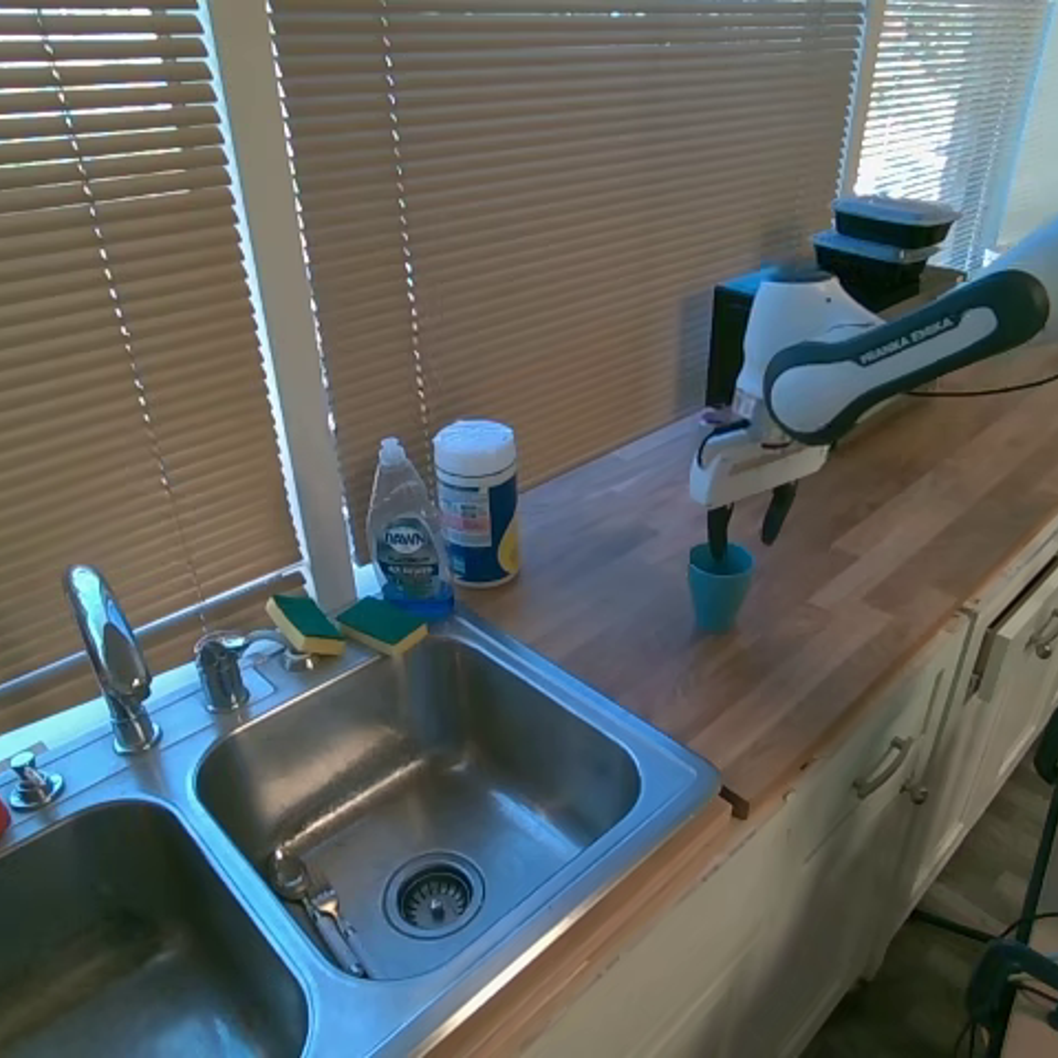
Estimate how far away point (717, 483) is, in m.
0.98
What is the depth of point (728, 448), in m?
0.96
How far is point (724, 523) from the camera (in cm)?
103.5
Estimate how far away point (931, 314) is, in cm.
74.0
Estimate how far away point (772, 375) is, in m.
0.84
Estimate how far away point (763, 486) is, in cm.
103.0
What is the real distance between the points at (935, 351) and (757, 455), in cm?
27.6
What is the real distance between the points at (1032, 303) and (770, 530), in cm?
46.2
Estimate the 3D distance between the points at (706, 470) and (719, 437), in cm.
3.8
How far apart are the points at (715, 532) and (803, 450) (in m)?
0.14
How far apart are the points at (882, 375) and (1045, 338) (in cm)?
12.6
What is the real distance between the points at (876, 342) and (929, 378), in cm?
5.4
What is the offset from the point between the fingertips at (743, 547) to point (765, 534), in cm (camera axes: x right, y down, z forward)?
3.2, -1.6, 1.7
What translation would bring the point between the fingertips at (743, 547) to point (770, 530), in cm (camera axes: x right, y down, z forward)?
3.5, -2.2, 0.8
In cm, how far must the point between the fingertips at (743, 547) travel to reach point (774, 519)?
5.2
